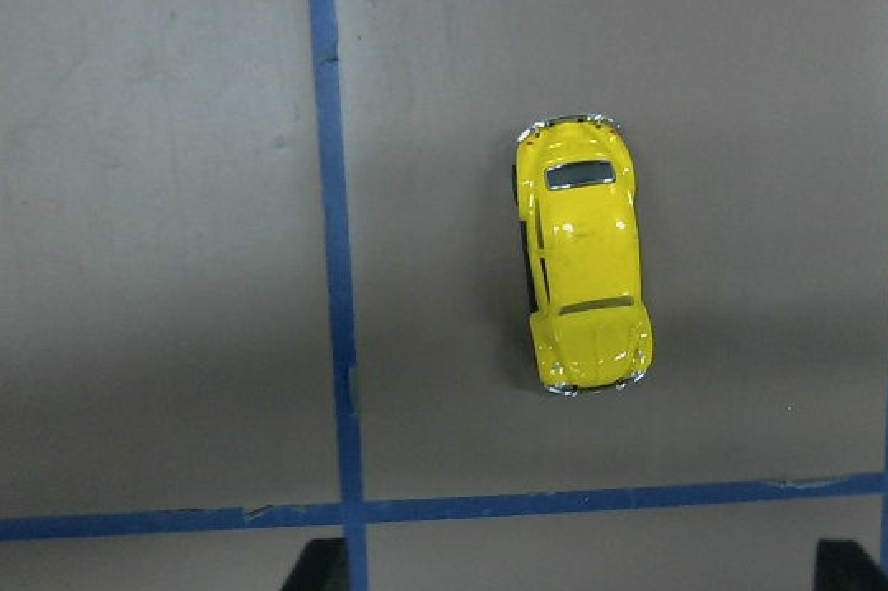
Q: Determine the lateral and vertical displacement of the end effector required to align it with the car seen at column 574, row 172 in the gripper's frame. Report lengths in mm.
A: right: 9, up: 86
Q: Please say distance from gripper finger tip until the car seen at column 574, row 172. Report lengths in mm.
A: 153
